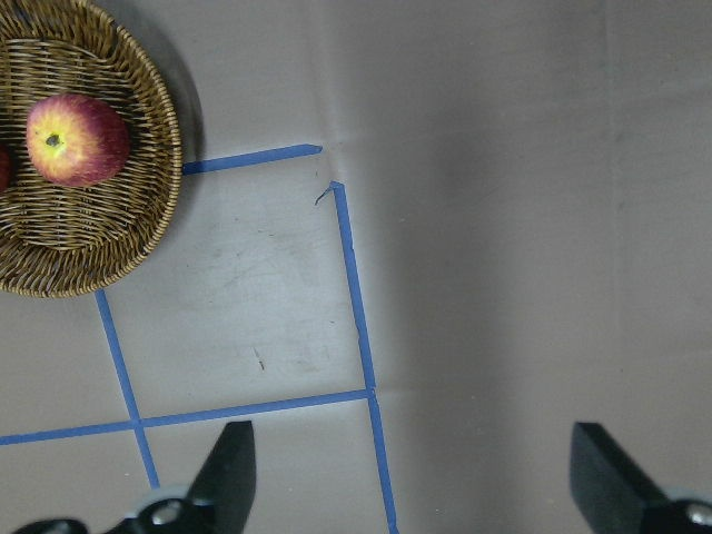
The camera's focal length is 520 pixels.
* **range to the apple located at 76,138 (m):** 0.382
* **depth at the spot at 436,282 (m):** 0.478
* **true distance the spot at 240,85 to the apple located at 76,138 (m):** 0.134
* **the spot at 428,204 depth from viewpoint (m):** 0.459
* **the spot at 326,183 distance from lens (m):** 0.455
* **the spot at 240,85 camera distance (m):** 0.433
* **the spot at 436,282 ↔ the spot at 326,183 distance (m):** 0.134
